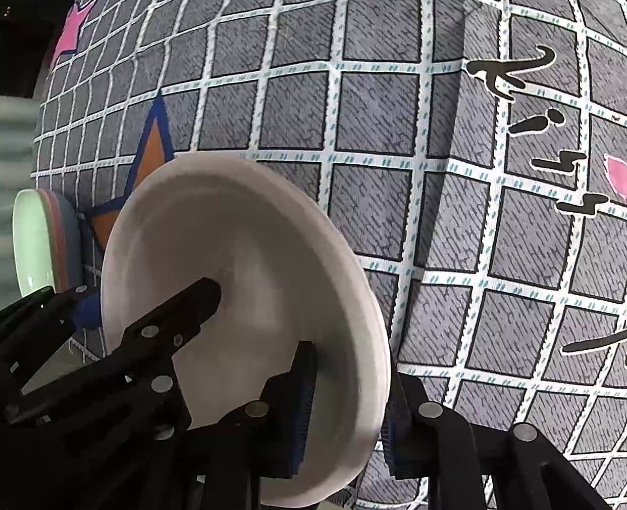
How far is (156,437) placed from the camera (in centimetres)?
6.5

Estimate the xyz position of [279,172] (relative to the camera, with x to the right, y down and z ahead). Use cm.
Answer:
(-2.1, -5.0, 18.2)

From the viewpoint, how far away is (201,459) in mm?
61

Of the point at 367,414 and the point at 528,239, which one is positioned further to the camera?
the point at 528,239

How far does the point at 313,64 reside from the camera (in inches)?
6.48

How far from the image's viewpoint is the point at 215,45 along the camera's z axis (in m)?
0.189

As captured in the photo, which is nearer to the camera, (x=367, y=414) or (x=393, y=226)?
(x=367, y=414)

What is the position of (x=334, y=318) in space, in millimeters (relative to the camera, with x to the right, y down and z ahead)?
(7, 22, 106)

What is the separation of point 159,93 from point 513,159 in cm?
26.3

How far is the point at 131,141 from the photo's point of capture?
23.3 cm

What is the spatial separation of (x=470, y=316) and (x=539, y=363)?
5.6 centimetres

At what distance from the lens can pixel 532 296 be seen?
0.138 m

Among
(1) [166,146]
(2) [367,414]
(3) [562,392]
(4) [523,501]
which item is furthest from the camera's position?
(1) [166,146]

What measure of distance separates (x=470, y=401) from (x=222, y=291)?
0.522ft

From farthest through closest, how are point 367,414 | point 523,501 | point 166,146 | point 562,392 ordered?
point 166,146 → point 562,392 → point 367,414 → point 523,501

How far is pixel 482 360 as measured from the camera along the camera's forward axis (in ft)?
0.503

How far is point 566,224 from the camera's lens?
4.92 inches

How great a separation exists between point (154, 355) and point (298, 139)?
0.138 m

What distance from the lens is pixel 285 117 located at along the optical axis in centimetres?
17.6

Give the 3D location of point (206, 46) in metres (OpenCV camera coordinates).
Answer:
(-0.086, -0.160, 0.191)

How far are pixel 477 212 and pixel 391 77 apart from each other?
88 millimetres

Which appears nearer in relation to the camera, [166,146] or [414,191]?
[414,191]

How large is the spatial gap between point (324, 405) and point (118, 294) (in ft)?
0.387
